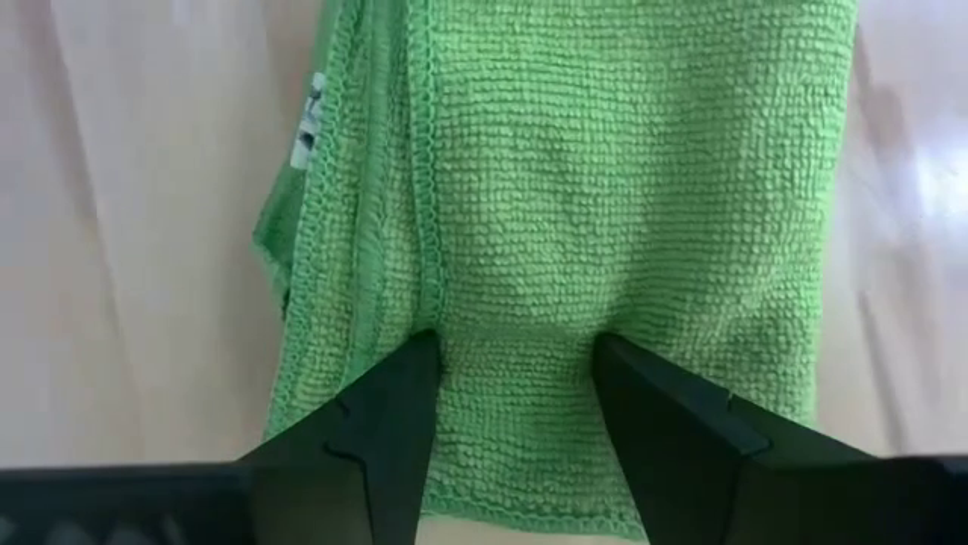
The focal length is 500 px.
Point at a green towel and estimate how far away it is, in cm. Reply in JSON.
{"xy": [569, 174], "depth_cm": 9.4}
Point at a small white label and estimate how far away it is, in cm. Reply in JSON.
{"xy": [310, 121], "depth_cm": 9.4}
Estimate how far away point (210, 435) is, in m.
0.097
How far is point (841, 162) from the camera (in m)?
0.111
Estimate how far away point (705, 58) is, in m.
0.093
